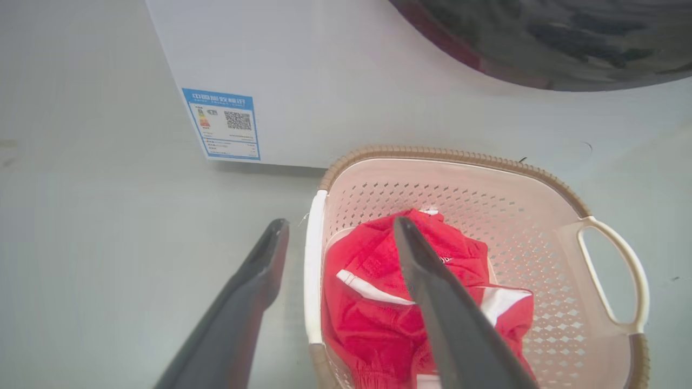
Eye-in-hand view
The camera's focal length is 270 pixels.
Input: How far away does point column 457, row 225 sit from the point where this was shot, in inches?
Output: Around 15.8in.
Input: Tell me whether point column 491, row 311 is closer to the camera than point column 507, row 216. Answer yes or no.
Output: yes
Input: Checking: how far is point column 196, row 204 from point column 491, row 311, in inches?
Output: Around 14.9in.
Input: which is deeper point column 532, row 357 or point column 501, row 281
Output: Point column 501, row 281 sits farther back.
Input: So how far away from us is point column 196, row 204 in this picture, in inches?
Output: It's roughly 14.5in from the lens.
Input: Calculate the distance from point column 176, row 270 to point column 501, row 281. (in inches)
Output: My estimate is 17.4in.
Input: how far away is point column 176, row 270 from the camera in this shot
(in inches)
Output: Maybe 12.8in.
